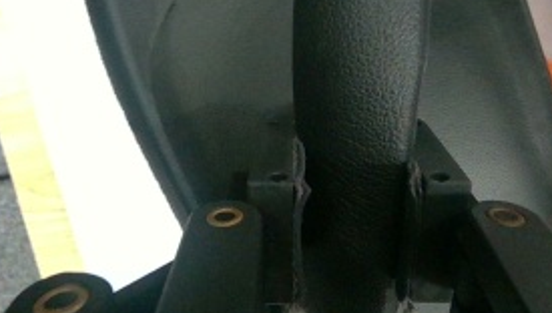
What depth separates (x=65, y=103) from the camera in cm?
25.3

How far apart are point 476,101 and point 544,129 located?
0.061 ft

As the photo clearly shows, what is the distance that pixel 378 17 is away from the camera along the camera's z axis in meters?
0.075

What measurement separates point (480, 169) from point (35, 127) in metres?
0.257

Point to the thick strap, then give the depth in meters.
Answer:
[356, 95], 0.078 meters

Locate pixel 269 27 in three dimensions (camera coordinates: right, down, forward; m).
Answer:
(-0.001, -0.030, 0.100)

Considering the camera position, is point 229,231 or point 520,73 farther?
point 520,73

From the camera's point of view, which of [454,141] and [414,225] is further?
[454,141]

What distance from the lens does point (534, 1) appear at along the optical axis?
0.254 metres

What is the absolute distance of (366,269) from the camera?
8.6 centimetres

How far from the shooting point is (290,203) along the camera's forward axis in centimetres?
7.6

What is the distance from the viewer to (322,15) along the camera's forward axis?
77 mm

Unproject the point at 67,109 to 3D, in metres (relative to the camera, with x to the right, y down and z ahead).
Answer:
(-0.119, -0.027, 0.253)

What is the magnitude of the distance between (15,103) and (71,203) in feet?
0.247

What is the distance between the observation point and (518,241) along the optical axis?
64 mm

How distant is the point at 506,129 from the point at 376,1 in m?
0.053

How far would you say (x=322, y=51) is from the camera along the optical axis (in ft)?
0.256

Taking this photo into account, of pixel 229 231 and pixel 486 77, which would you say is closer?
pixel 229 231
